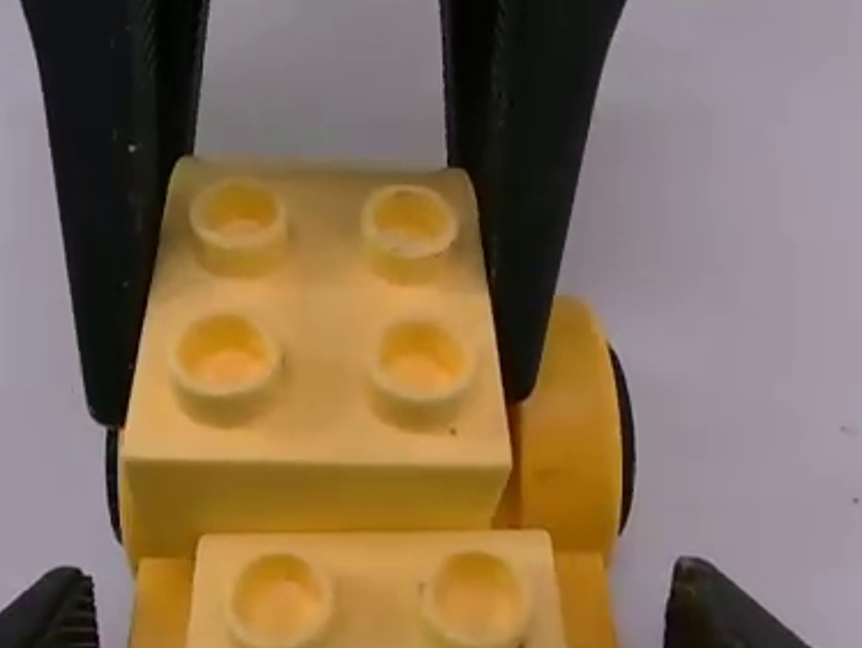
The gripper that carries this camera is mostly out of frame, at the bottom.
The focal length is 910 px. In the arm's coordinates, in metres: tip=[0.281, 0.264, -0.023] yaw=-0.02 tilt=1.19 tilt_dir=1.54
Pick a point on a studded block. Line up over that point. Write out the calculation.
Studded block: pixel (376, 646)
Spot straight below the gripper: (378, 618)
Error right in the image ≈ -0.001 m
Error up in the image ≈ -0.010 m
Image right, in the arm's axes = (cos(yaw), sin(yaw)) = (cos(-0.02), sin(-0.02)) = (1.000, -0.020)
Image up, in the arm's axes = (-sin(yaw), cos(yaw)) = (0.020, 1.000)
Move = error right * image right + error up * image up = -0.001 * (1.000, -0.020) + (-0.010) * (0.020, 1.000) = (-0.001, -0.010) m
Target = tip + move = (0.281, 0.264) + (-0.001, -0.010) = (0.280, 0.254) m
Distance to move = sqrt((-0.001)^2 + (-0.010)^2) = 0.010 m
Lined up before the move (within 0.02 m)? 0.010 < 0.02, so yes
